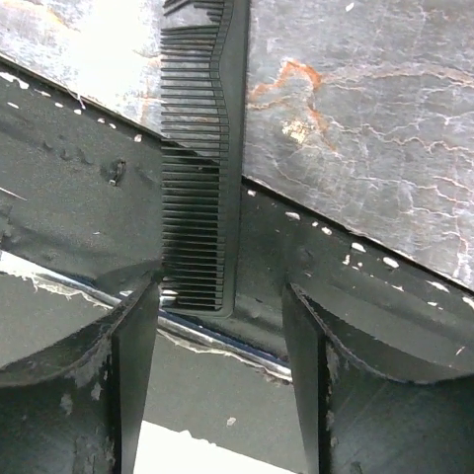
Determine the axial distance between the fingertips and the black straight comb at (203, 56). 2 in.
